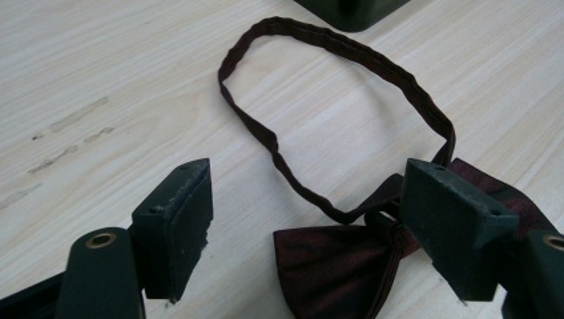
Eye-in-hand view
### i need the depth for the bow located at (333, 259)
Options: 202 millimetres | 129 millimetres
129 millimetres

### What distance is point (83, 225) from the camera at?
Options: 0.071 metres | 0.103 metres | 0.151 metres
0.151 metres

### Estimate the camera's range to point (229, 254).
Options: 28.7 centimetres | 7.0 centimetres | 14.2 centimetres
14.2 centimetres

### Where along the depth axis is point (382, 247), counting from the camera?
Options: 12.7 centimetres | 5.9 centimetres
12.7 centimetres

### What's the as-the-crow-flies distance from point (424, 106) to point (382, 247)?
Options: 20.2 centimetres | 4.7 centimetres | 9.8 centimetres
9.8 centimetres

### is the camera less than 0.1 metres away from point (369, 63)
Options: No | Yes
No

